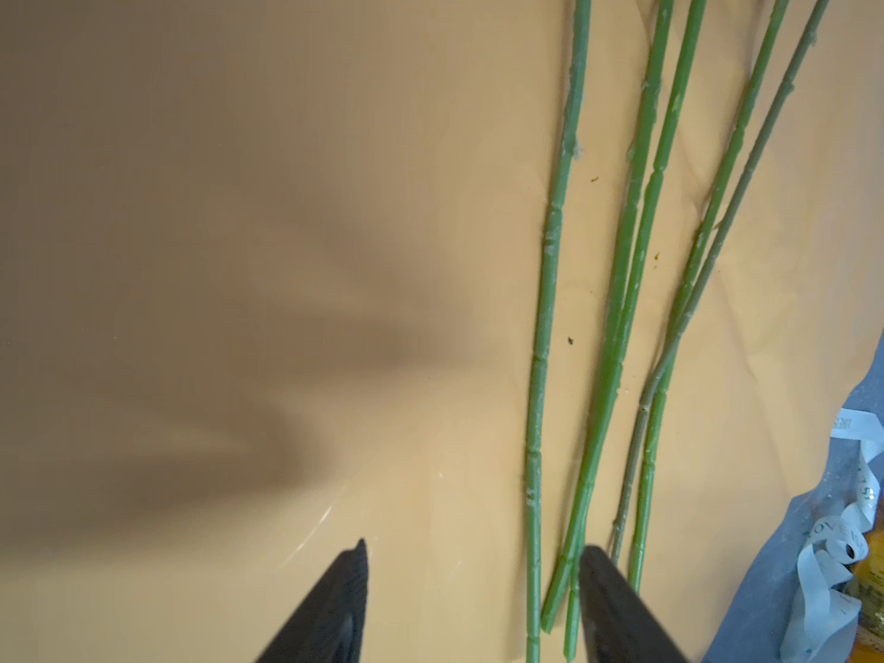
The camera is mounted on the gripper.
<question>Which way should the camera pan to bring the flower stems at <618, 271> to the middle of the frame: left or right?
A: left
B: right</question>
<answer>B</answer>
<question>Does the part of the orange paper at <163, 272> fall inside the right half of the frame?
A: no
B: yes</question>
<answer>A</answer>
<question>When adding a border on one side to centre the orange paper at <163, 272>, which side is left without a border, left or right?
A: left
B: right</question>
<answer>B</answer>
